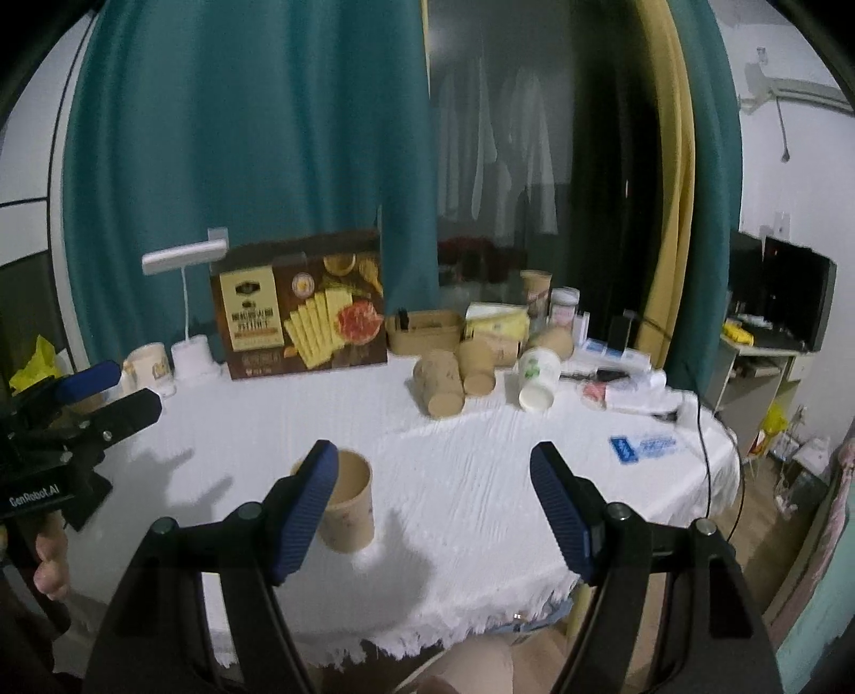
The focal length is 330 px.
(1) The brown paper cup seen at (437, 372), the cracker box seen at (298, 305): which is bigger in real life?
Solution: cracker box
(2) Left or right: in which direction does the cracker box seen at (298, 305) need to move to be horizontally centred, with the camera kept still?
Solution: right
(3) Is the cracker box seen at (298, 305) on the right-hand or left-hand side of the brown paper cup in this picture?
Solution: left
